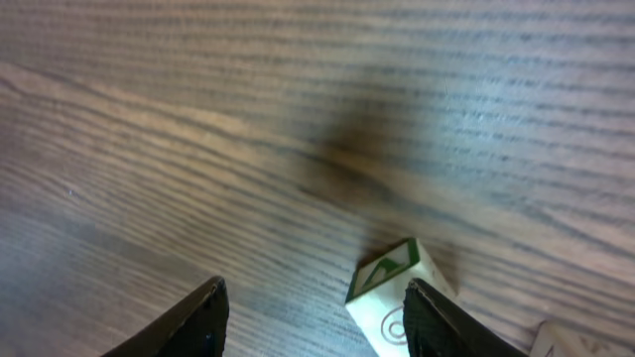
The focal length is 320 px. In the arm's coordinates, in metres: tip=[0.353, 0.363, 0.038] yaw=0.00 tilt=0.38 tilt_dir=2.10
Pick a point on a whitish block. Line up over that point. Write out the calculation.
Whitish block: pixel (375, 297)
Spot straight below the gripper: (335, 249)
Offset right in the picture ≈ 0.017 m
Offset up in the picture ≈ -0.008 m
Picture right, in the arm's axes = (cos(yaw), sin(yaw)) = (cos(0.00), sin(0.00)) = (1.000, 0.000)
Picture up, in the arm's axes = (-sin(yaw), cos(yaw)) = (0.000, 1.000)
Move = offset right · picture right + offset up · picture up = 0.017 · (1.000, 0.000) + (-0.008) · (0.000, 1.000) = (0.017, -0.008) m
New position = tip + move = (0.353, 0.363) + (0.017, -0.008) = (0.370, 0.355) m
Distance to move = √(0.017² + (-0.008)²) = 0.019 m
Lined up before the move (within 0.02 m)? 0.019 < 0.02, so yes
